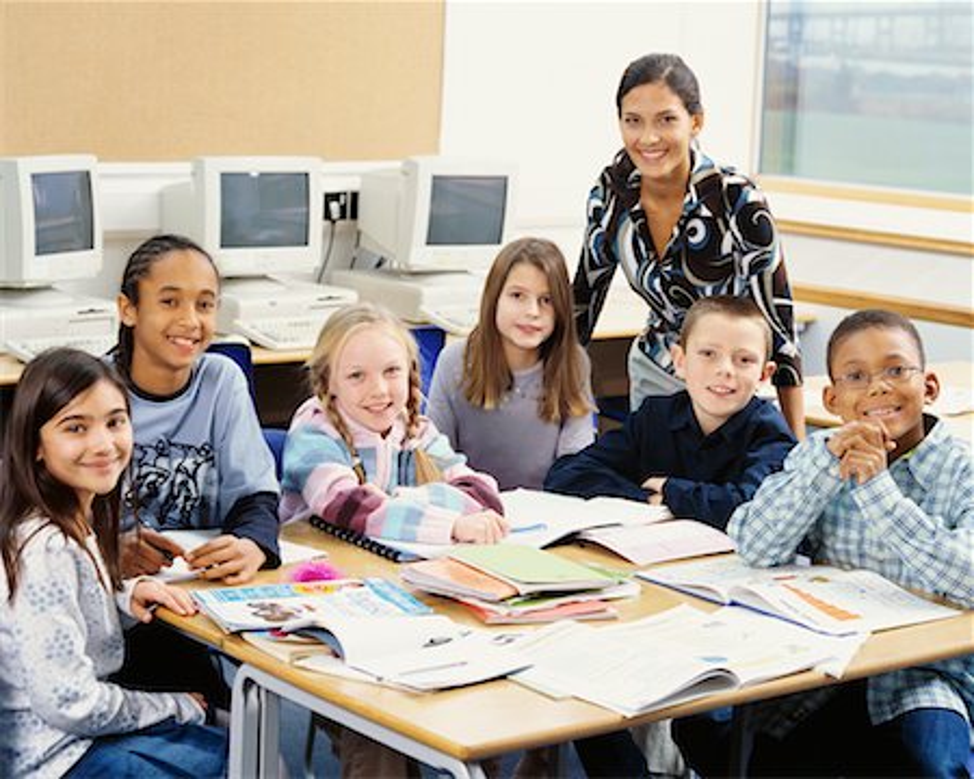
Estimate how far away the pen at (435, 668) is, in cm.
238.7
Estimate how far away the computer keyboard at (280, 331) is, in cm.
502.7
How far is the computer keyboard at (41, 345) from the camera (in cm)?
464.8
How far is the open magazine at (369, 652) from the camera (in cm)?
243.9
